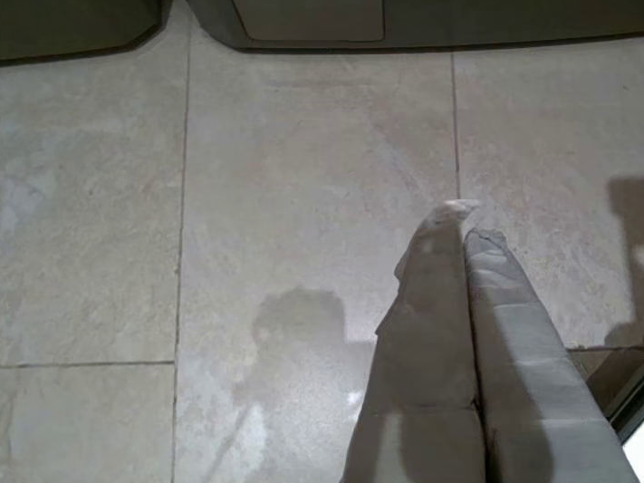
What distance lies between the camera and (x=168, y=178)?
0.742 metres

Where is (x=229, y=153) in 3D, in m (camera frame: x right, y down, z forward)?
(-0.110, -0.106, 0.742)

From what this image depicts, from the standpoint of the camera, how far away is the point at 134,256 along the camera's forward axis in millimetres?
724

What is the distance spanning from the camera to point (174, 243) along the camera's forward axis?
2.372 feet

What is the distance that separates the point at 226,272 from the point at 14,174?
0.932 feet

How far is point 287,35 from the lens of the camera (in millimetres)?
713

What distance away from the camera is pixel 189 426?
674 mm

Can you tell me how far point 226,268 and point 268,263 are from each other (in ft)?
0.161

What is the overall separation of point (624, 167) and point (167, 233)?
1.844ft

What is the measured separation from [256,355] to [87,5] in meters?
0.422

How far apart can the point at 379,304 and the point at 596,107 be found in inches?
14.57

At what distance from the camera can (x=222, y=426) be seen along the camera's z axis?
67.0 cm

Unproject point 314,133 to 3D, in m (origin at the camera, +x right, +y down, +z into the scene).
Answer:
(-0.007, -0.132, 0.738)

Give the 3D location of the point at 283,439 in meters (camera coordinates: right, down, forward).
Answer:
(-0.043, 0.223, 0.661)

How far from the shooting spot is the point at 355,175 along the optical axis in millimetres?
721

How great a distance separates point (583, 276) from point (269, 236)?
0.378 metres

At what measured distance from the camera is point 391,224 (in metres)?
0.703

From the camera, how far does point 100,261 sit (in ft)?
2.386
